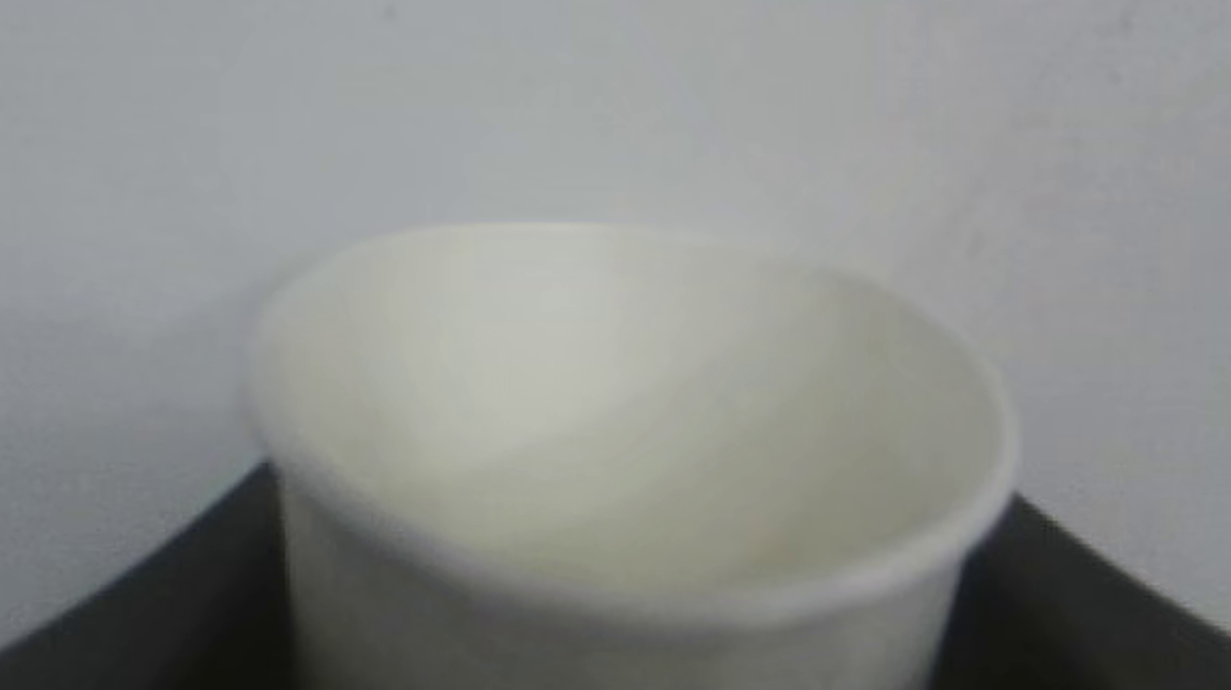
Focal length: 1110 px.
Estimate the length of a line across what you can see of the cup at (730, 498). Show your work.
Actual size ≈ 6.3 cm
Edge pixels: (284, 498), (1006, 498)
Apparent size = 1006 − 284 = 722 px
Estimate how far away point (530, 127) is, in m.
0.12
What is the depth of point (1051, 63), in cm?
10.8
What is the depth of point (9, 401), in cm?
14.3
